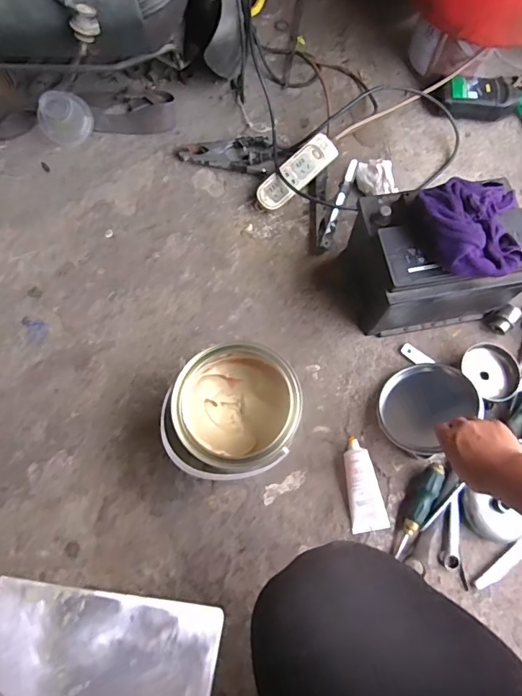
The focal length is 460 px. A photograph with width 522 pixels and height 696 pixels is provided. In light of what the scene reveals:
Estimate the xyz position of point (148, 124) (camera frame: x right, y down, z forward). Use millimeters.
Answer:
(-216, -435, 885)

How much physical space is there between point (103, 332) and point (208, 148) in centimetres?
38.6

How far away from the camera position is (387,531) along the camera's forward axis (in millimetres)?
675

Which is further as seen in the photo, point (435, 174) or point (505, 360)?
point (435, 174)

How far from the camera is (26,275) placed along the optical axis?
2.676 ft

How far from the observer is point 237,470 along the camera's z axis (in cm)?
57.0

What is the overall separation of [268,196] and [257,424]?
404 mm

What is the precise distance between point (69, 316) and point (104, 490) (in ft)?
0.94

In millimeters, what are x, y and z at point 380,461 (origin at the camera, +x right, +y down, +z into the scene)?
(180, 168, 692)

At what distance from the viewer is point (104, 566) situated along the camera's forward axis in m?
0.67

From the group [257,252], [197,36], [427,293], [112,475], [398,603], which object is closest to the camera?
[398,603]

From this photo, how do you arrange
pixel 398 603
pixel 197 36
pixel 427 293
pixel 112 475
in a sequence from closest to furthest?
pixel 398 603, pixel 427 293, pixel 112 475, pixel 197 36

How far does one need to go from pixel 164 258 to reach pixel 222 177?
0.636 feet

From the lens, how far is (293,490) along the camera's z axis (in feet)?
2.30

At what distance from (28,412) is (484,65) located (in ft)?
3.62

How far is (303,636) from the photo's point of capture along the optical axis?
37.1cm

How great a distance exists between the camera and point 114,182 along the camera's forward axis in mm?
861

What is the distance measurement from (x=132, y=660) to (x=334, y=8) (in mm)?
1186

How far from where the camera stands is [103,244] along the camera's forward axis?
830 mm

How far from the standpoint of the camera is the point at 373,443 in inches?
27.54

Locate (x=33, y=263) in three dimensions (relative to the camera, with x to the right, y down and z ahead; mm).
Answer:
(-391, -149, 822)

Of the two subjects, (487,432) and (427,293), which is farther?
(427,293)
